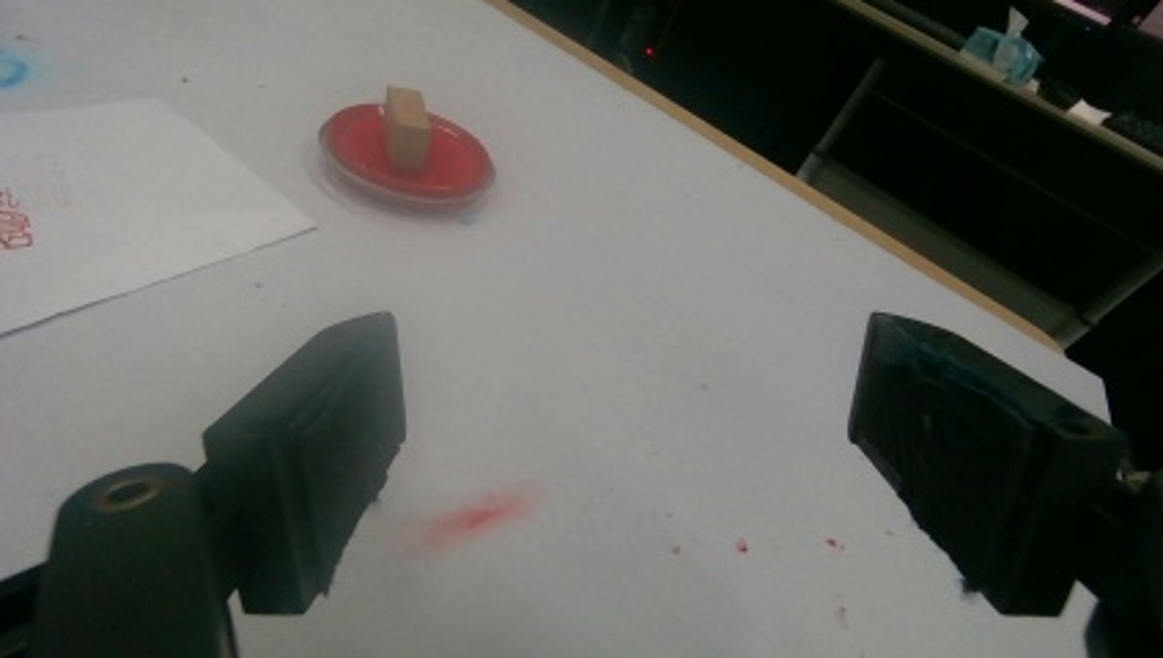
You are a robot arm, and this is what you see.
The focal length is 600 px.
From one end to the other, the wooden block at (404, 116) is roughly 1.5 in.
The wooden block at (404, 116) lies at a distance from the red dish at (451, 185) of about 1.3 in.
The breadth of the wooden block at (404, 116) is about 0.7 in.
